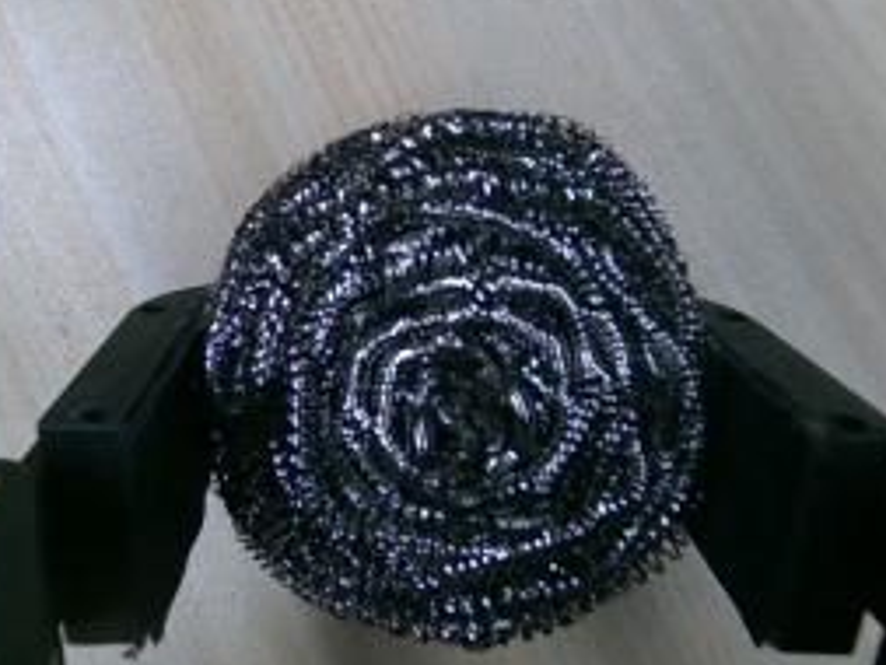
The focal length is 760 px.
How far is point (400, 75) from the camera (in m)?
0.114
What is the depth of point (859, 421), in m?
0.067
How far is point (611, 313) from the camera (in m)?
0.072
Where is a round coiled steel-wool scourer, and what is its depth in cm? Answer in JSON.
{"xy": [457, 337], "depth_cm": 7.2}
